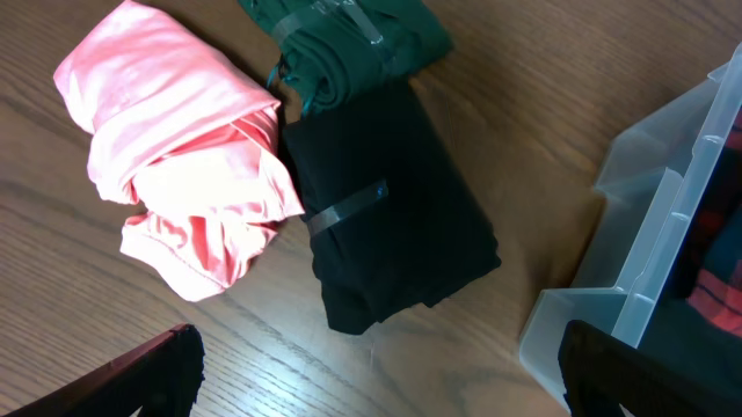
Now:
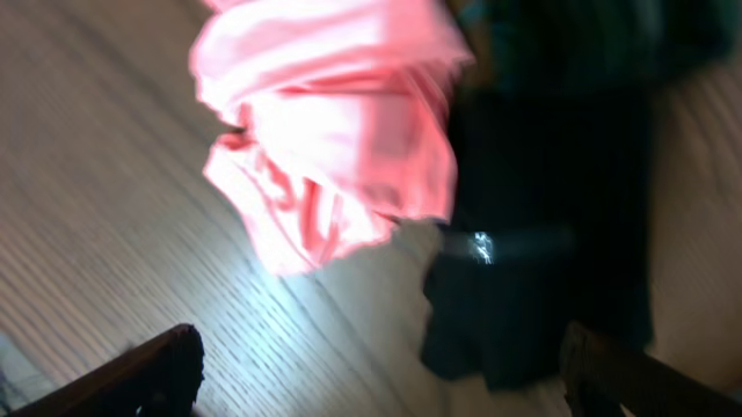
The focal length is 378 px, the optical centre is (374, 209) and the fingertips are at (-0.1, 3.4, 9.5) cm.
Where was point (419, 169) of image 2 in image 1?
[267, 183]
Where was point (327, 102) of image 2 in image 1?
[185, 158]
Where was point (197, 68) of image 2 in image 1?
[90, 176]
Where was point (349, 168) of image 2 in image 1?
[218, 198]
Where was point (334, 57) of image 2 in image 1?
[182, 131]
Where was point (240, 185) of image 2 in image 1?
[148, 248]
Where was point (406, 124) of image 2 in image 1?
[248, 156]
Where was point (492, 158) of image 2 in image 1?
[311, 156]
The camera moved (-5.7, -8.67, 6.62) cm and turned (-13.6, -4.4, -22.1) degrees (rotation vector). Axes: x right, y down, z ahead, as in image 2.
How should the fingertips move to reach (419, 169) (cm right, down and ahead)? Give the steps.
In image 1: (267, 183)
Lens distortion: small
With the camera's turn undone = (267, 183) rotated by (13.6, 4.4, 22.1) degrees = (328, 58)
Disparity in y = 58 - 169 = -111 px
Pixels from centre = 58 - 209 = -151 px
Depth = (focal length * move down - pixels from centre * move ahead) / disparity = (378 * (-8.67) - (-151) * 6.62) / (-111) = (-3277.26 - (-999.62)) / (-111) = -2277.64 / (-111) = 20.5 cm
Right of the camera = (x - centre x) * depth / focal length = (419 - 374) * 20.5 / 378 = 2.4 cm
Down from the camera = (y - centre y) * depth / focal length = (169 - 209) * 20.5 / 378 = -2.2 cm
From the fingertips = (right, down, depth) - fingertips = (2.4, -2.2, 20.5) - (-0.1, 3.4, 9.5) = (2.5, -5.6, 11.0) cm
Between the fingers? no
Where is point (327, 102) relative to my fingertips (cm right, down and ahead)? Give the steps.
In image 1: (185, 158)
Lens distortion: small
With the camera's turn undone = (185, 158) rotated by (13.6, 4.4, 22.1) degrees = (257, 0)
Disparity in y = 0 - 102 = -102 px
Pixels from centre = 0 - 209 = -209 px
Depth = (focal length * move down - pixels from centre * move ahead) / disparity = (378 * (-8.67) - (-209) * 6.62) / (-102) = (-3277.26 - (-1383.58)) / (-102) = -1893.68 / (-102) = 18.6 cm
Right of the camera = (x - centre x) * depth / focal length = (327 - 374) * 18.6 / 378 = -2.3 cm
Down from the camera = (y - centre y) * depth / focal length = (102 - 209) * 18.6 / 378 = -5.3 cm
From the fingertips = (right, down, depth) - fingertips = (-2.3, -5.3, 18.6) - (-0.1, 3.4, 9.5) = (-2.2, -8.7, 9.1) cm
Between the fingers? no
